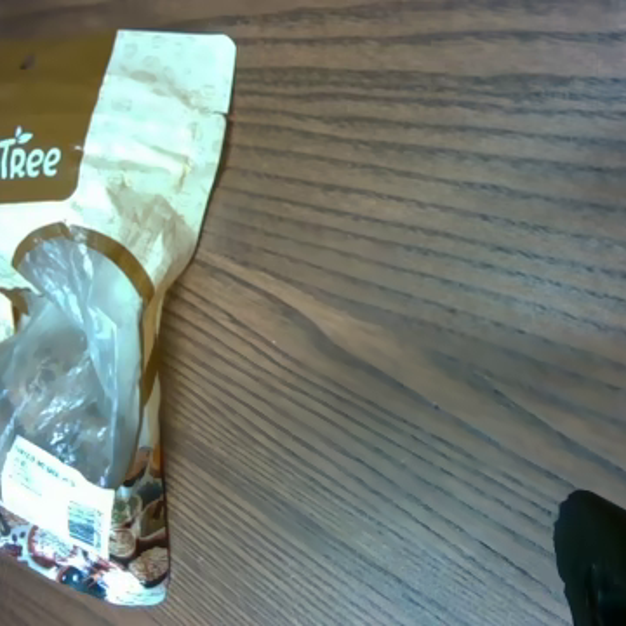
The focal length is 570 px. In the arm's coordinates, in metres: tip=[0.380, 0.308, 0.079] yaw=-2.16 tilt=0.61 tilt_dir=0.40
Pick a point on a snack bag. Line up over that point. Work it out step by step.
Snack bag: at (58, 133)
Spot straight below the gripper: (431, 401)
Error right in the image ≈ -0.121 m
Error up in the image ≈ 0.084 m
Image right, in the arm's axes = (cos(yaw), sin(yaw)) = (cos(-2.16), sin(-2.16)) = (-0.556, -0.831)
Image up, in the arm's axes = (-sin(yaw), cos(yaw)) = (0.831, -0.556)
Move = error right × image right + error up × image up = -0.121 × (-0.556, -0.831) + 0.084 × (0.831, -0.556) = (0.137, 0.054) m
Target = tip + move = (0.380, 0.308) + (0.137, 0.054) = (0.517, 0.362) m
Distance to move = √(0.137² + 0.054²) = 0.147 m
Lined up before moving (within 0.02 m)? 0.147 ≥ 0.02, so no
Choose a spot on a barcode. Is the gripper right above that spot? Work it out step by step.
Barcode: at (86, 515)
Spot straight below the gripper: (431, 401)
Error right in the image ≈ -0.123 m
Error up in the image ≈ -0.056 m
Image right, in the arm's axes = (cos(yaw), sin(yaw)) = (cos(-2.16), sin(-2.16)) = (-0.556, -0.831)
Image up, in the arm's axes = (-sin(yaw), cos(yaw)) = (0.831, -0.556)
Move = error right × image right + error up × image up = -0.123 × (-0.556, -0.831) + (-0.056) × (0.831, -0.556) = (0.022, 0.133) m
Target = tip + move = (0.380, 0.308) + (0.022, 0.133) = (0.402, 0.441) m
Distance to move = √(0.022² + 0.133²) = 0.135 m
Lined up (within 0.02 m)? 0.135 ≥ 0.02, so no
